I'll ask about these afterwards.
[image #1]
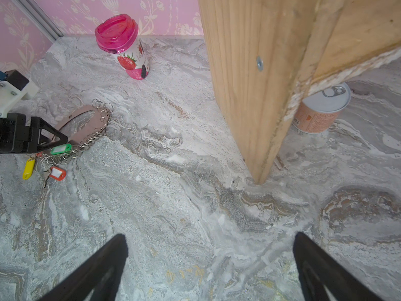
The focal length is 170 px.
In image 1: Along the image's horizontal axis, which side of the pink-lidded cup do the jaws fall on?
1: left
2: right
2: right
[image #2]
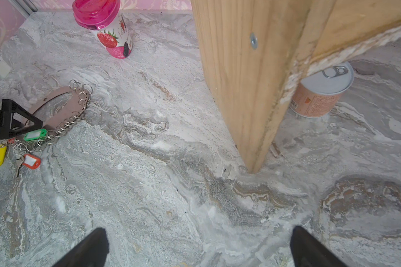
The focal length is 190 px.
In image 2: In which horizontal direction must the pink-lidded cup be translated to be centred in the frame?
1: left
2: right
2: right
